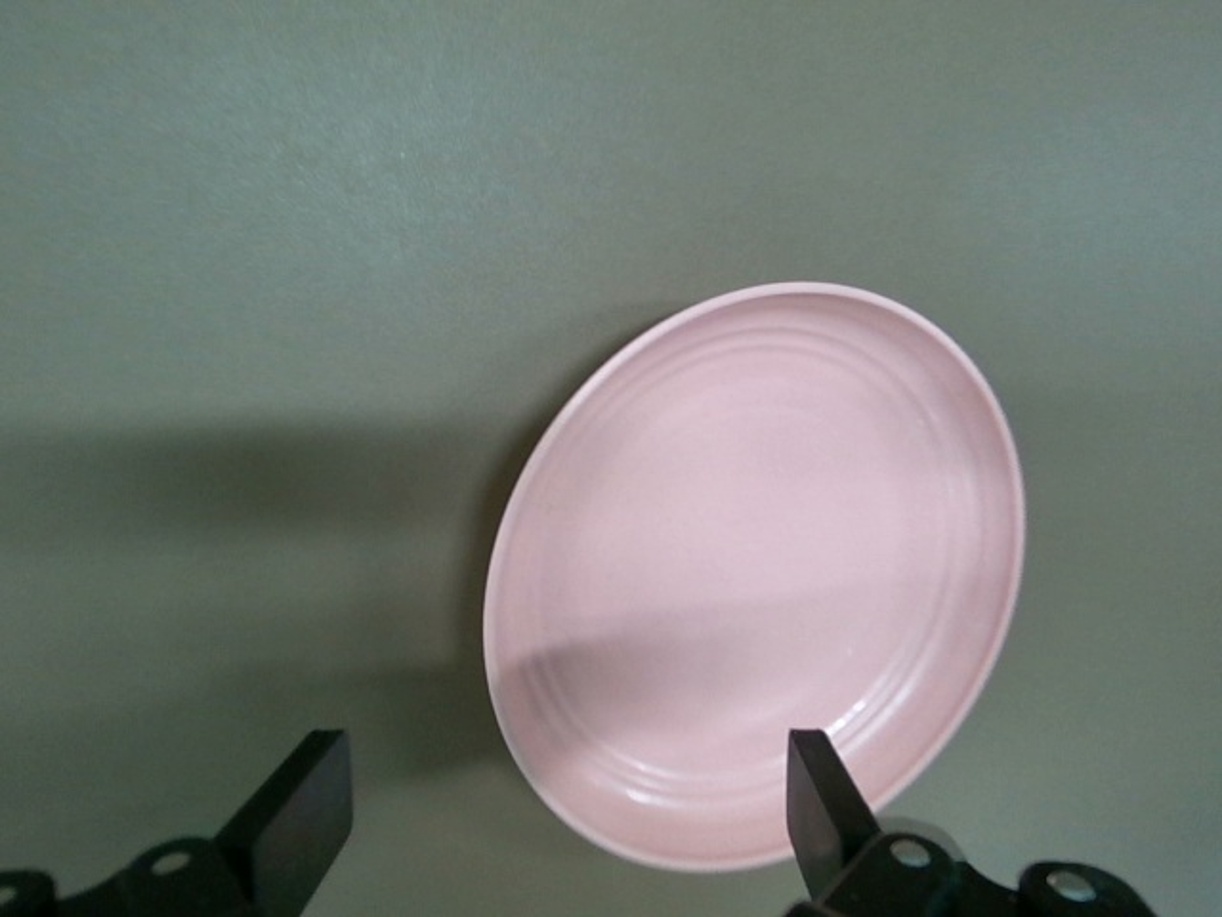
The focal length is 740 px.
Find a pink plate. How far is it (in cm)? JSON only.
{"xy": [764, 572], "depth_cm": 25.9}
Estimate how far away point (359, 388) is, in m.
0.20
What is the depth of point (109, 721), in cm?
19.9
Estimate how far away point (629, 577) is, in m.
0.24
